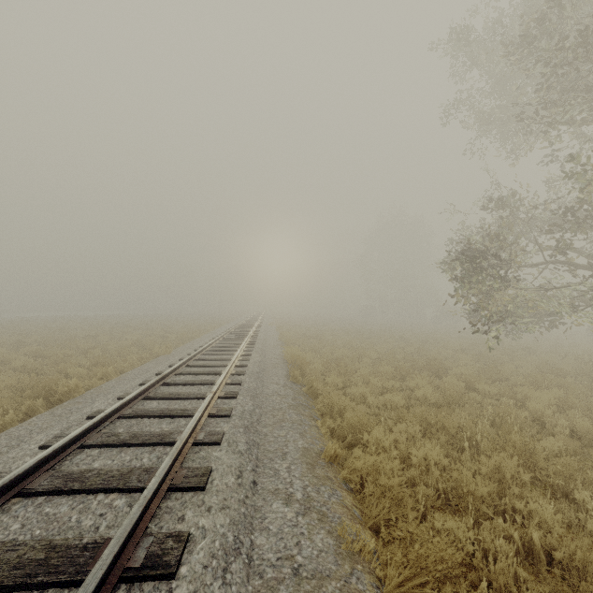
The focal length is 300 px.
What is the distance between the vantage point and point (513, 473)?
13.7ft

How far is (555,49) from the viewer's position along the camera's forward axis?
24.7 ft

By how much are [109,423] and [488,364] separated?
1366 centimetres

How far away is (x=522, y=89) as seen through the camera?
1066cm

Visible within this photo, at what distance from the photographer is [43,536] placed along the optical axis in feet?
8.82

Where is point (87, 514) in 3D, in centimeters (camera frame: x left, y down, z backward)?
(206, 216, -297)

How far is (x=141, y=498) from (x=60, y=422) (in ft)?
12.9

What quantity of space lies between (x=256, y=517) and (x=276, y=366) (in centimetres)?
779

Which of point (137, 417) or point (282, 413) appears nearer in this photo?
point (137, 417)

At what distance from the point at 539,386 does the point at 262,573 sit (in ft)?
34.2

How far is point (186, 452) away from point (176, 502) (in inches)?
37.1

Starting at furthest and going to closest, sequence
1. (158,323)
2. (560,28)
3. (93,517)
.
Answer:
(158,323), (560,28), (93,517)

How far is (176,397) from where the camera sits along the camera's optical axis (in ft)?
21.3

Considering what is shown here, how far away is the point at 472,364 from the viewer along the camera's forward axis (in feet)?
42.7

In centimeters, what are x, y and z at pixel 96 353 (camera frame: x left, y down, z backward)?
(821, 233, -1233)

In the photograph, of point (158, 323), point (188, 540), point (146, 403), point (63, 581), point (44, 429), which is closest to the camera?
point (63, 581)

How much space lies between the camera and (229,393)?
6831mm

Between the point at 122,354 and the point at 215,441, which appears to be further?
the point at 122,354

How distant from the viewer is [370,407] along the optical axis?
305 inches

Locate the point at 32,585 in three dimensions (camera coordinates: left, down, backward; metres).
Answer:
(1.92, 2.10, -2.19)

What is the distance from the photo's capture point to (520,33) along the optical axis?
12.3m

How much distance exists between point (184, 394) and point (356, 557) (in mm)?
4939

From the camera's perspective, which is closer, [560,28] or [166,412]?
[166,412]
